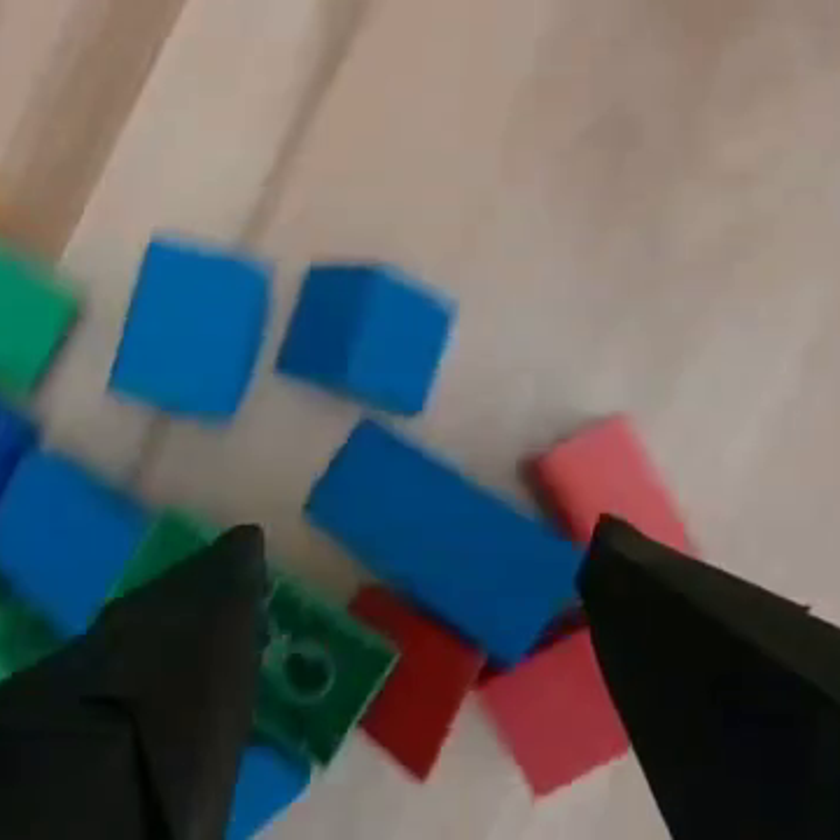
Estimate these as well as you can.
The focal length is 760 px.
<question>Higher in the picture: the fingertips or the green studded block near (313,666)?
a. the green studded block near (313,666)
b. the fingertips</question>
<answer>b</answer>
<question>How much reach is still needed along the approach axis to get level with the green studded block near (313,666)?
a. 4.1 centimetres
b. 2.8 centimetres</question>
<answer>a</answer>
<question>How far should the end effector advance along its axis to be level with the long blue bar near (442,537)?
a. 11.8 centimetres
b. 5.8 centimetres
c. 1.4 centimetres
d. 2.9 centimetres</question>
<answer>b</answer>
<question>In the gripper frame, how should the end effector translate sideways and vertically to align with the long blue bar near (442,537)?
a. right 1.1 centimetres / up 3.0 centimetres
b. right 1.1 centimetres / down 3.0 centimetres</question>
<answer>b</answer>
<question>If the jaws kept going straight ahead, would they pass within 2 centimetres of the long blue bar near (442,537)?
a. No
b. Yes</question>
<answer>a</answer>
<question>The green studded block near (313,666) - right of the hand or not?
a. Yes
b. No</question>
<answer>b</answer>
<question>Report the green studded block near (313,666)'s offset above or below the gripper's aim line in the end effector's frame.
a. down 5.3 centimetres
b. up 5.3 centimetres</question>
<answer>a</answer>
